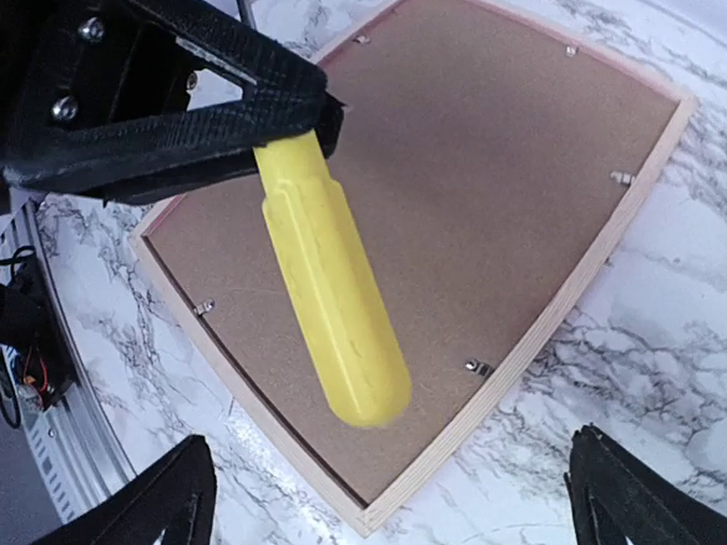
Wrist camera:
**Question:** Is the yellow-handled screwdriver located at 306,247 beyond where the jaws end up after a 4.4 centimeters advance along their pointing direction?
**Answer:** No.

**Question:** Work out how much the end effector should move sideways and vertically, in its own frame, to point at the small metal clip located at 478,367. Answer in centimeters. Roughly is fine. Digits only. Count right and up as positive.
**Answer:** [+6, -10]

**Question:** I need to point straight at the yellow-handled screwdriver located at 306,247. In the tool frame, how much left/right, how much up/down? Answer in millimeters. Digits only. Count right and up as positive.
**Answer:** [-18, +48]

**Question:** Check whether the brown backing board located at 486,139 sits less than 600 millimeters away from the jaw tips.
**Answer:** Yes.

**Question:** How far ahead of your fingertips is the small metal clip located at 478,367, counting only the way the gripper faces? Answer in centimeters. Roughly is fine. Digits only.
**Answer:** 14

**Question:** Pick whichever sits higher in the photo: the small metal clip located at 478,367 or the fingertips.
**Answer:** The small metal clip located at 478,367.

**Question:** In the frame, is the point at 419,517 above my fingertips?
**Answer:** No.

